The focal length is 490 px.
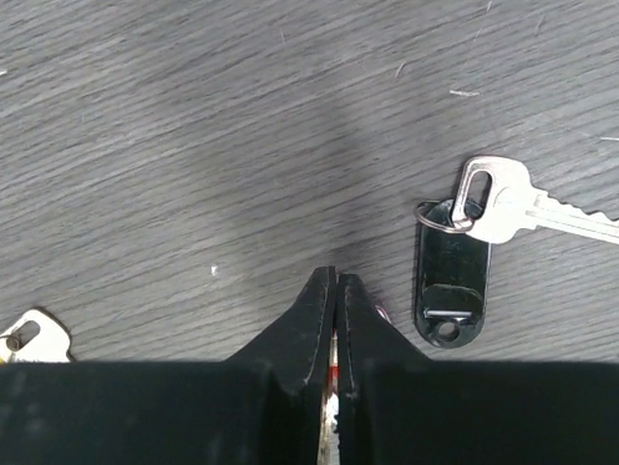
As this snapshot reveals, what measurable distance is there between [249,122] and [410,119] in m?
0.05

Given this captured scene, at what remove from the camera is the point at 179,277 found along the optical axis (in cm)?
16.6

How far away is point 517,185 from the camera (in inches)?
5.42

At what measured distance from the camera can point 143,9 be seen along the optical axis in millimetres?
146

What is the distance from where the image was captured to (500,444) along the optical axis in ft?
0.10

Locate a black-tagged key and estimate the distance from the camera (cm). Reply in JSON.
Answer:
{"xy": [453, 279], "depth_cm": 14.7}

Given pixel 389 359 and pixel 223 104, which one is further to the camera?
pixel 223 104

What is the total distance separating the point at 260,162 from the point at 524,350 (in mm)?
103

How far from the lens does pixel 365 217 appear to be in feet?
0.49

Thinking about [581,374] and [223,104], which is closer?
[581,374]

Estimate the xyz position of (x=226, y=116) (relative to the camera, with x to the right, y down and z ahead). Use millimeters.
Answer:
(-25, -35, 150)

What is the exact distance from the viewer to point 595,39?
0.13 meters

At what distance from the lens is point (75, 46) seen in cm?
15.3

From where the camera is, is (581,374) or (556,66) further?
(556,66)

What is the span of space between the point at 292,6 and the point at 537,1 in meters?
0.07

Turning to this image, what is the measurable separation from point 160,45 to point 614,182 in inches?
5.51

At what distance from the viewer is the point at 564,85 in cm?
13.1

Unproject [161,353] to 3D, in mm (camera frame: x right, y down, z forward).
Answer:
(-52, 42, 174)
